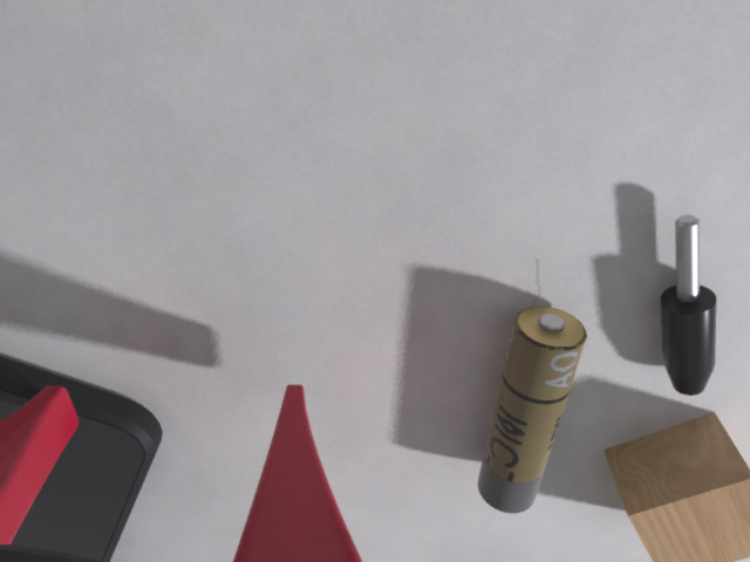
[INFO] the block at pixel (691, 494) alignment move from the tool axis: 10.9 cm right, 2.0 cm down.
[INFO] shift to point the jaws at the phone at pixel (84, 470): 2.8 cm left, 2.4 cm down.
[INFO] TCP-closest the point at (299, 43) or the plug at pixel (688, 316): The point at (299, 43).
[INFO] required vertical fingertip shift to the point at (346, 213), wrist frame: 3.9 cm up.
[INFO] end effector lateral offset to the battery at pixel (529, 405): 7.2 cm right.
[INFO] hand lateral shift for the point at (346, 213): 3.6 cm right.
